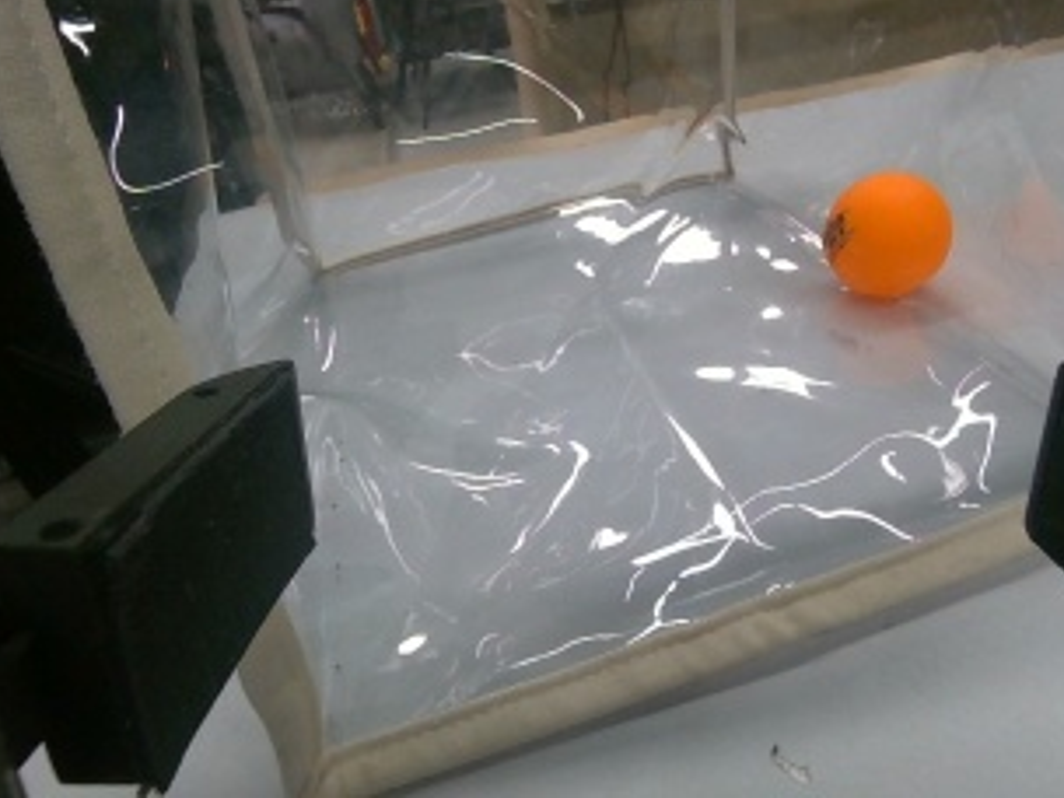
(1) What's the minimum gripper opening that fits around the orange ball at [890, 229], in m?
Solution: 0.040
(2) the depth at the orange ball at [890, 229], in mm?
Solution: 249
